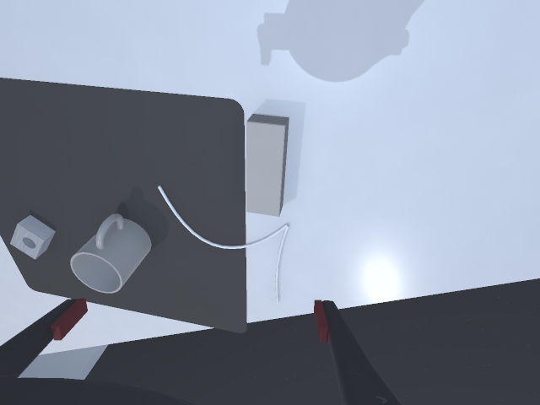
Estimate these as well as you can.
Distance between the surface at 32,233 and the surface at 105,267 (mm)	143
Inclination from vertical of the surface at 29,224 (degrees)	0
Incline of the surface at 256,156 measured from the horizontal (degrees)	0
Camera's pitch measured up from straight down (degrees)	35
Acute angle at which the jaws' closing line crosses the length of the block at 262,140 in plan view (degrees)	88
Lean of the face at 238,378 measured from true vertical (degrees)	0
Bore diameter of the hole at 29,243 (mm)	24
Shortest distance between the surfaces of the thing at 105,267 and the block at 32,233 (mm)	104
